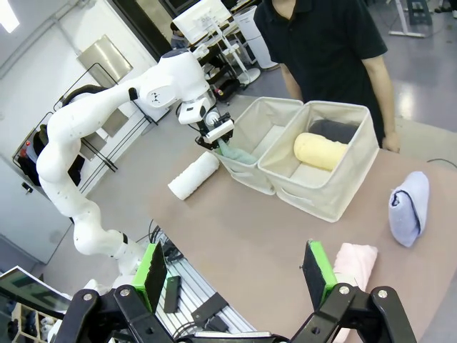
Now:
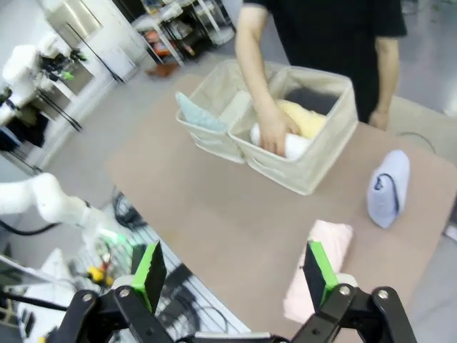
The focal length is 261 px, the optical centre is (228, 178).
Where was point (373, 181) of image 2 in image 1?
[391, 198]
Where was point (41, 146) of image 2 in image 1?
[77, 184]
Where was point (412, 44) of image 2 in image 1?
[431, 68]
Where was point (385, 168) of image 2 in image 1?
[402, 187]
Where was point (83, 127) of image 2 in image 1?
[118, 168]
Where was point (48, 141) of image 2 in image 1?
[84, 179]
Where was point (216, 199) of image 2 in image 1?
[248, 230]
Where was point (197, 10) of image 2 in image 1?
[223, 50]
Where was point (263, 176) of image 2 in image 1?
[293, 207]
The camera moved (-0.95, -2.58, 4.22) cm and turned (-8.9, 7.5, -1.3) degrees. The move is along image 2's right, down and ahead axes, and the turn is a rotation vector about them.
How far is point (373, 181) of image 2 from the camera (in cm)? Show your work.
Match in image 1: (391, 198)
Lens distortion: too large to triangulate
Depth ≈ 38.2 cm
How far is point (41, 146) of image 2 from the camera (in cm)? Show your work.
Match in image 1: (77, 184)
Lens distortion: too large to triangulate
Depth ≈ 326.3 cm
